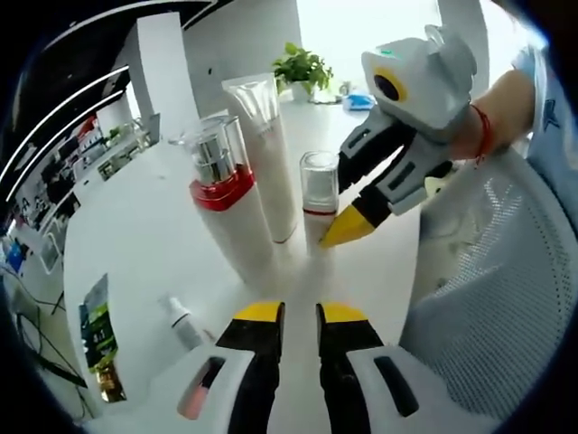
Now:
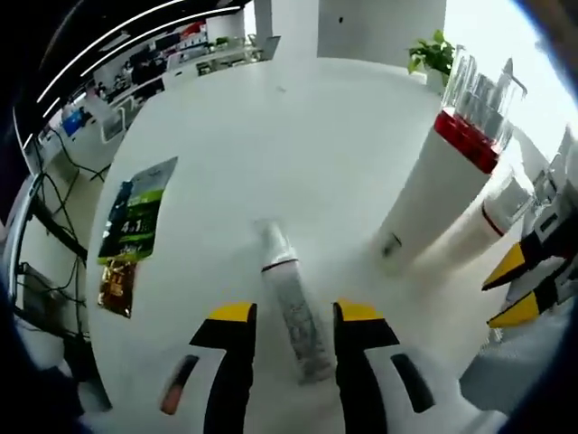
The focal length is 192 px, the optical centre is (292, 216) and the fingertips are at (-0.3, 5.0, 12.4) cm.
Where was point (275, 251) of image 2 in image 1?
[175, 314]
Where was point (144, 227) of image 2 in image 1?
[106, 333]
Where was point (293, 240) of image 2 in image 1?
[189, 301]
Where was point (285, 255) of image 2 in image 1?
[181, 313]
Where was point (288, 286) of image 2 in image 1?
[186, 331]
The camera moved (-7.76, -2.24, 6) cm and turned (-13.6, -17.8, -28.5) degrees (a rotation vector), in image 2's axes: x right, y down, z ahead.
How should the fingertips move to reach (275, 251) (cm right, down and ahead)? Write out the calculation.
Same point in image 1: (175, 314)
Lens distortion: too large to triangulate
Estimated depth ≈ 13.2 cm
Right of the camera = (x − centre x) × depth / focal length = (275 − 292) × 13.2 / 192 = -1.2 cm
Down from the camera = (y − centre y) × depth / focal length = (251 − 216) × 13.2 / 192 = 2.4 cm
From the fingertips = (right, down, depth) − fingertips = (-1.2, 2.4, 13.2) − (-0.3, 5.0, 12.4) = (-0.9, -2.6, 0.8) cm
Between the fingers? no
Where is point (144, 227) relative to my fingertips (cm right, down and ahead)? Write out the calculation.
Same point in image 1: (106, 333)
Lens distortion: too large to triangulate
Estimated depth ≈ 17.2 cm
Right of the camera ≈ -17.1 cm
Down from the camera ≈ 1.2 cm
From the fingertips = (right, down, depth) − fingertips = (-17.1, 1.2, 17.2) − (-0.3, 5.0, 12.4) = (-16.8, -3.8, 4.8) cm
Between the fingers? no
